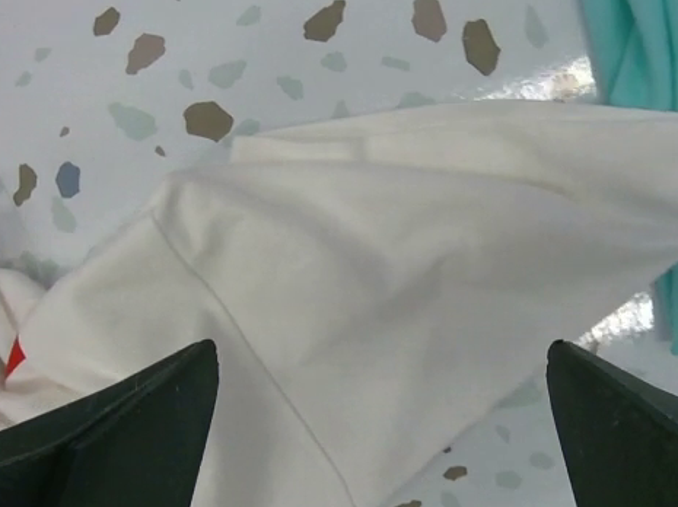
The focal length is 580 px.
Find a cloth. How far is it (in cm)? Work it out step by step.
Location: (382, 271)
Opposite edges: (244, 138), (474, 421)
Apparent size = sqrt((474 - 244)^2 + (421 - 138)^2) = 365 px
Actual size: about 15.0 cm
Distance = focal length * actual size / apparent size = 580 * 15.0 / 365 = 23.8 cm
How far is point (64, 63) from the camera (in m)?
0.240
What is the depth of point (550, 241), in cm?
21.9
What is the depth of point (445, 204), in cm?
22.4
